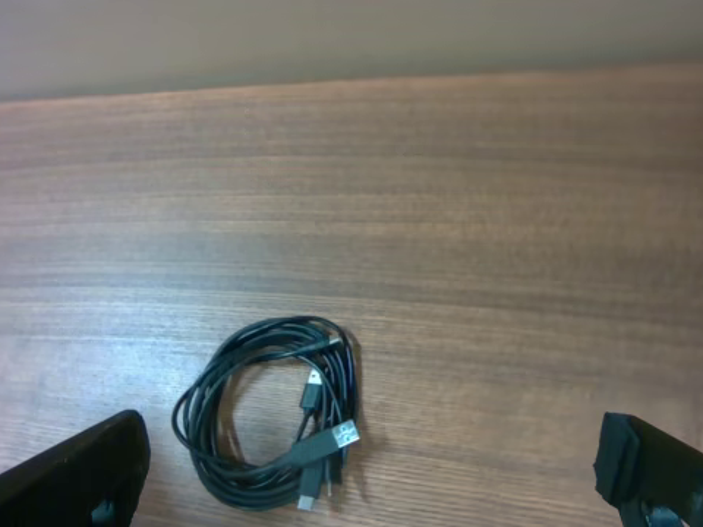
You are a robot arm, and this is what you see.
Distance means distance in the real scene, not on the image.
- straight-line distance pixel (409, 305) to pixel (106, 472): 264 millimeters.
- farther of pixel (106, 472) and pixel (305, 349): Pixel (305, 349).
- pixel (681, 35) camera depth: 378 millimeters.
